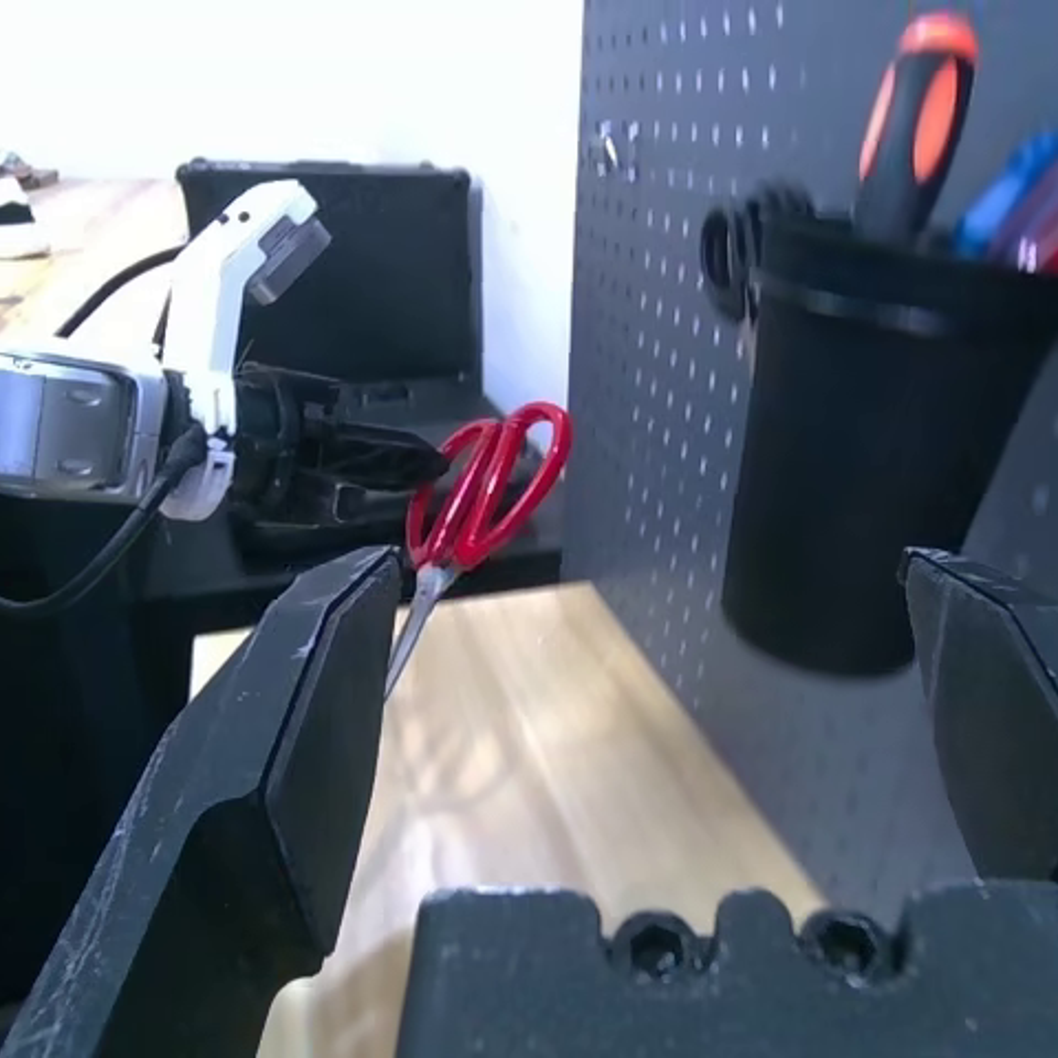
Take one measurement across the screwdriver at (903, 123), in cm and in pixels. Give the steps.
True span ≈ 2.5 cm
Opposite edges: (871, 113), (958, 140)
Apparent span = √((958 − 871)² + (140 − 113)²) = 91 px
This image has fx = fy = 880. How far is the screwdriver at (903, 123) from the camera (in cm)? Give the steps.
Distance = focal length × true span ÷ apparent span = 880 × 2.5 ÷ 91 = 24.2 cm
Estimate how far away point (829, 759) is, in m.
0.401
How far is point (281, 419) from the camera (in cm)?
33.3
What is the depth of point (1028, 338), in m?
0.198
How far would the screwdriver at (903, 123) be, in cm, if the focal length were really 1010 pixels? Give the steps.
Distance = focal length × true span ÷ apparent span = 1010 × 2.5 ÷ 91 = 27.7 cm
